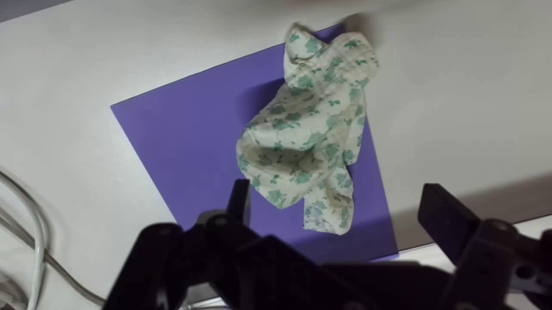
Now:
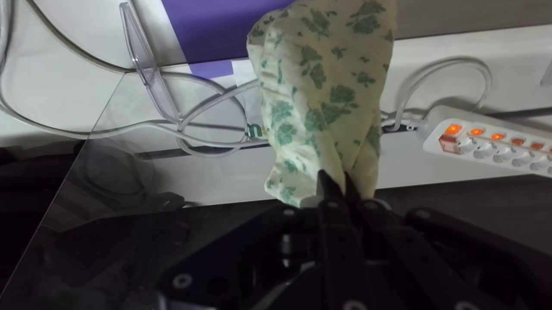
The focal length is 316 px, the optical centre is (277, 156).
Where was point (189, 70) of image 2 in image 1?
[223, 303]
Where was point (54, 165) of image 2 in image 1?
out of view
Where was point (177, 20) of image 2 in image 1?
hidden
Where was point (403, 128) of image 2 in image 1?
out of view
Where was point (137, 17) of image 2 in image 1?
hidden
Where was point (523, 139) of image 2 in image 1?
out of view
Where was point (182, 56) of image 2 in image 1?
[212, 291]
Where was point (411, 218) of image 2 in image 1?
on the gripper
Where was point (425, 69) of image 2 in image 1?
hidden
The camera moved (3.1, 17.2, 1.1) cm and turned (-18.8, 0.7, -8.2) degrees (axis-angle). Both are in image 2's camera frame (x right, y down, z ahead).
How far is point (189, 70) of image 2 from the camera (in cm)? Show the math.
In image 1: (223, 303)
Lens distortion: small
With the camera's turn undone = (223, 303) rotated by (18.8, -0.7, 8.2) degrees = (212, 182)
Disparity in y = 182 - 70 = 112 px
Pixels from centre = 182 - 156 = 26 px
Depth = (focal length * move down - pixels from centre * move ahead) / disparity = (316 * 17.2 - 26 * 1.1) / 112 = (5435.2 - 28.6) / 112 = 5406.6 / 112 = 48.3 cm
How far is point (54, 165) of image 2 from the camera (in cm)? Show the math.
In image 1: out of view, so can't triangulate
Depth ≈ 55.3 cm
